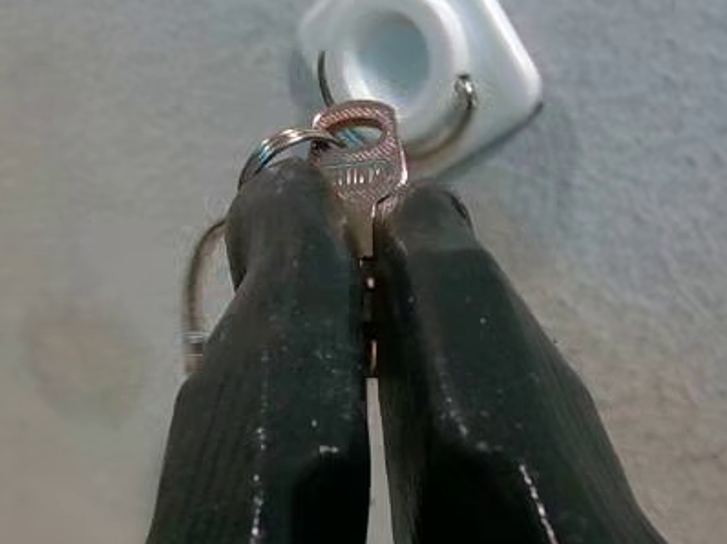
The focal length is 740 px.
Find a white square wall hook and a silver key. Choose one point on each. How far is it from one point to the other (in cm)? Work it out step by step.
White square wall hook: at (411, 31), depth ≈ 14.1 cm
Silver key: at (366, 170), depth ≈ 12.3 cm
Difference in the image plane ≈ 2.9 cm
Depth difference = 14.1 - 12.3 = 1.8 cm
Straight-line distance = sqrt(difference in the image plane^2 + depth difference^2) = sqrt(2.9^2 + 1.8^2) = 3.4 cm
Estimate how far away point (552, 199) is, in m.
0.137
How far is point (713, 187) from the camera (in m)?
0.120
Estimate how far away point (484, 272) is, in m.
0.074
